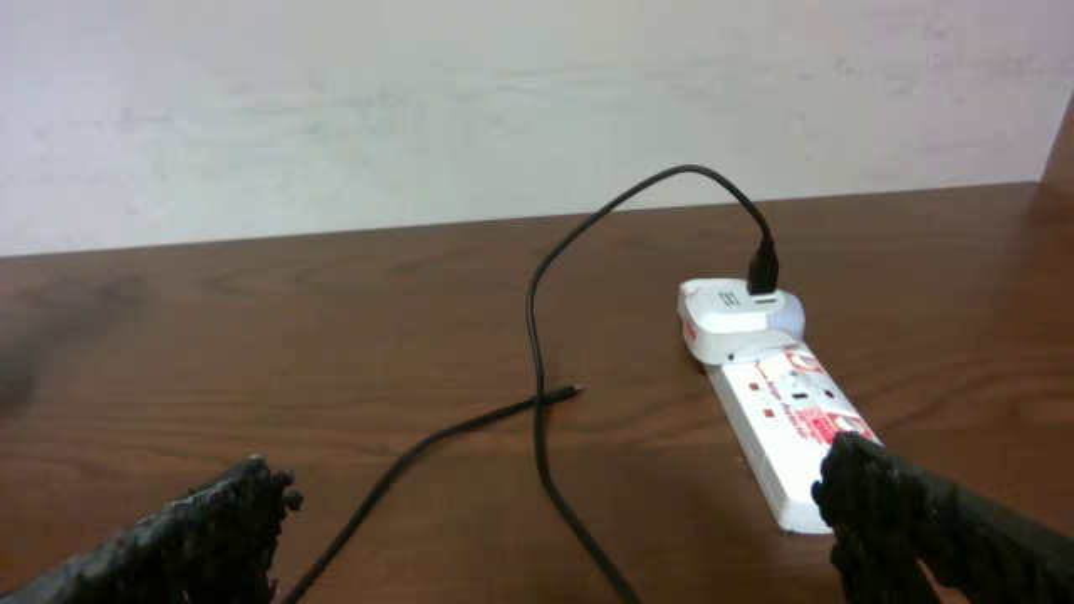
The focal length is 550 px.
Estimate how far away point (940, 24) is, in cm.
51.5
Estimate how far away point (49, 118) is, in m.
0.557
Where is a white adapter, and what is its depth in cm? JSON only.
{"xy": [789, 410], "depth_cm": 29.4}
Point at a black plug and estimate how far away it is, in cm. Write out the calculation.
Position in the image: (762, 277)
Endpoints: (762, 240), (762, 294)
Size in the image = 294 - 240 = 54 px
True size ≈ 3.3 cm
Depth = focal length × true size / size in the image = 550 × 3.3 / 54 = 33.6 cm
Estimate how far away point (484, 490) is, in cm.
29.7
